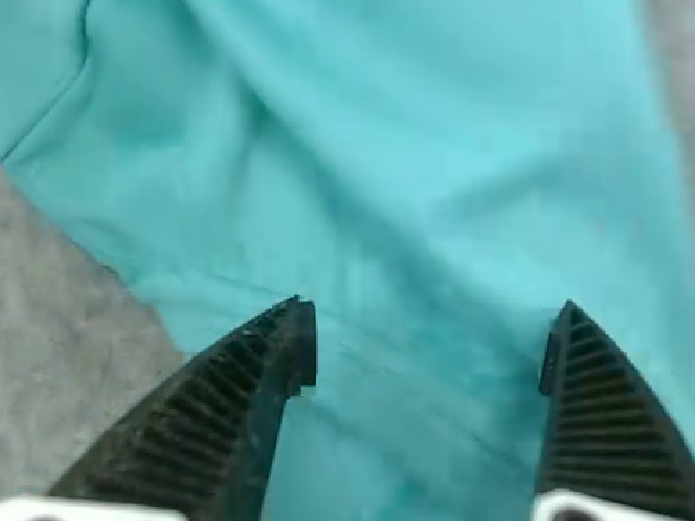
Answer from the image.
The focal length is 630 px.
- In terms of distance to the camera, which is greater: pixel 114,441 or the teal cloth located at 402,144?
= teal cloth located at 402,144
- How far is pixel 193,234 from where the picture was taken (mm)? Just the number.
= 151
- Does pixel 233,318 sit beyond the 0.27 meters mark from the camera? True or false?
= False.
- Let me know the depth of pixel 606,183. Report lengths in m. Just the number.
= 0.139
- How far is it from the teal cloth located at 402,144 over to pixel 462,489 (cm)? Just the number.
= 8.4
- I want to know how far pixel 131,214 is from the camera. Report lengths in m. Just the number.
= 0.149
